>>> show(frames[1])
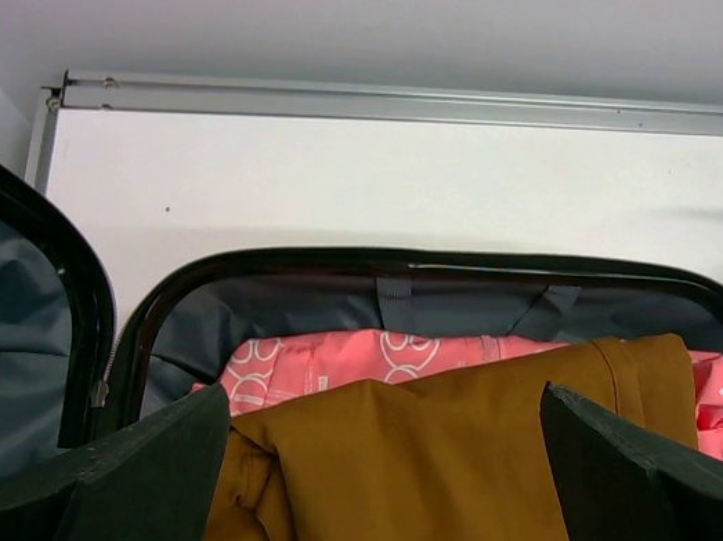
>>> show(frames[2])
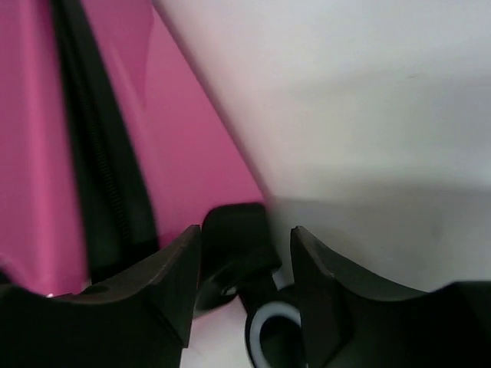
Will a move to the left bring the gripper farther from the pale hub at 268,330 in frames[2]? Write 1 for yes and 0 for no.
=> 1
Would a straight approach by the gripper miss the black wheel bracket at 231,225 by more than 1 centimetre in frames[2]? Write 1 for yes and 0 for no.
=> 1
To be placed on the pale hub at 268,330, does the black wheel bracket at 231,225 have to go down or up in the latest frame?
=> down
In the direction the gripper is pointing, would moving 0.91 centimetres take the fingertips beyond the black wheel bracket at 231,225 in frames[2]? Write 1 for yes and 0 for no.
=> 0
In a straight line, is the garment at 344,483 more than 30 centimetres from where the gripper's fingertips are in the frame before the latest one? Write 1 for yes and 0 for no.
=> 0
